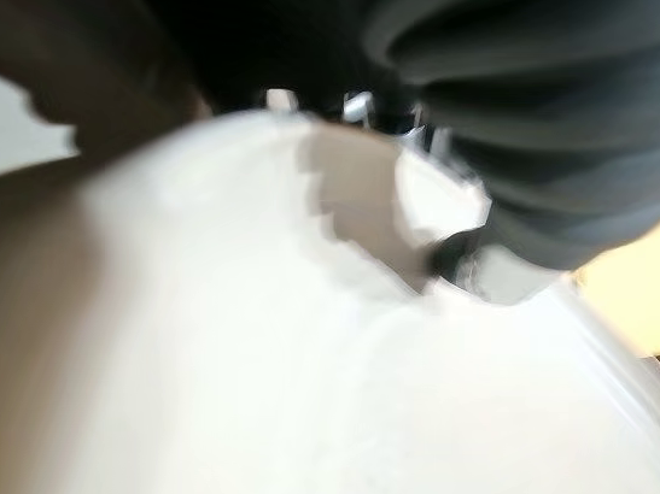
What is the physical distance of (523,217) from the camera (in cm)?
7.4

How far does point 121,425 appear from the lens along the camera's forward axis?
0.10m

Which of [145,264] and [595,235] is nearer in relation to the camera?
[595,235]

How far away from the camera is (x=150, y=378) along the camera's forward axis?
0.11 metres

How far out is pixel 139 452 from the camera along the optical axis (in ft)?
0.34

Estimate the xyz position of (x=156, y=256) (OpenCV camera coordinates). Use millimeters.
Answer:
(-55, 3, 122)

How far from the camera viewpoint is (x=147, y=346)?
114mm

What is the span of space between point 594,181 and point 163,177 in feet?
0.38

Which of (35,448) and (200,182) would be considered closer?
(35,448)

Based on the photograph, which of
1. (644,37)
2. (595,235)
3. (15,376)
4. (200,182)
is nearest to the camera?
(644,37)

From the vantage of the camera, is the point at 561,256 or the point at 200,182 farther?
the point at 200,182

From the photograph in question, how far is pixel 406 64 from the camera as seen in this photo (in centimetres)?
6.3

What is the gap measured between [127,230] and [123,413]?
0.05 m

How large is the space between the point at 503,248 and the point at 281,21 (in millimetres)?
72

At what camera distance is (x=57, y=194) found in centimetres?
11.7

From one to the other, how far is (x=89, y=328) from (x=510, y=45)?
4.65 inches

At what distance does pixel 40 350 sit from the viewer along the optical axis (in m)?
0.10

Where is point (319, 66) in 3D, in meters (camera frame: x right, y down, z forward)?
(-0.002, -0.044, 0.097)

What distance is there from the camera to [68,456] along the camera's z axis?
0.306 feet

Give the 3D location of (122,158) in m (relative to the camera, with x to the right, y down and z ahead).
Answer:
(-0.065, -0.028, 0.126)

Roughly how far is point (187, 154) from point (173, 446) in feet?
0.29

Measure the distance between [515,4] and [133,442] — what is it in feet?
0.41

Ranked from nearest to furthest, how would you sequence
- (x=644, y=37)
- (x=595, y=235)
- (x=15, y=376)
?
(x=644, y=37) → (x=595, y=235) → (x=15, y=376)
